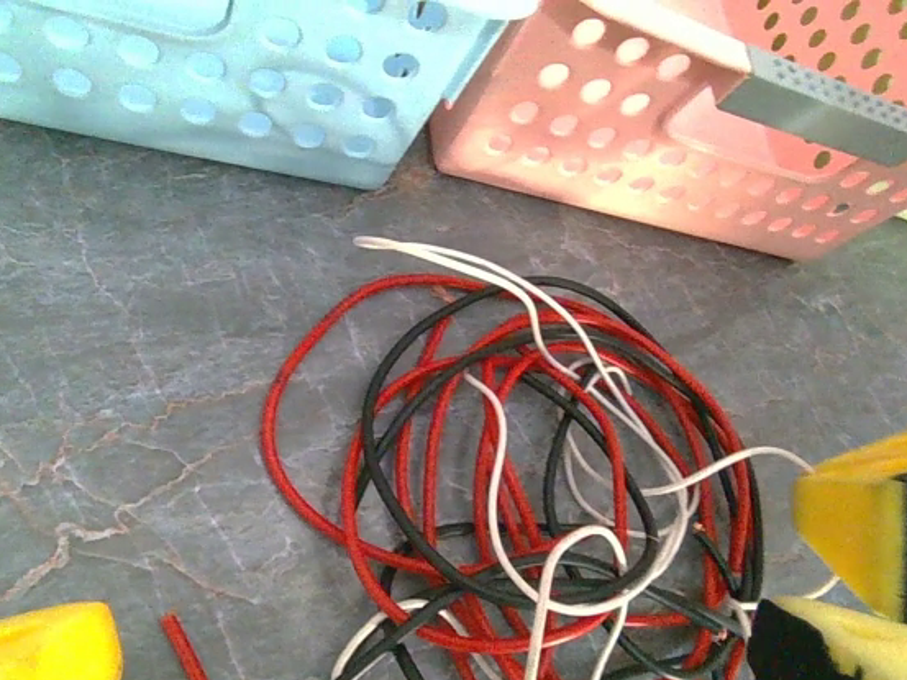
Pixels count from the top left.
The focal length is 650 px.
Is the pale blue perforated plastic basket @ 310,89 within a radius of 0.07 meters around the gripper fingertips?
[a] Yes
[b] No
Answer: [b] No
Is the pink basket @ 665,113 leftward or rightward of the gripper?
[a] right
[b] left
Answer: [a] right
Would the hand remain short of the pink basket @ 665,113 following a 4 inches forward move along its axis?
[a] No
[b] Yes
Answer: [b] Yes
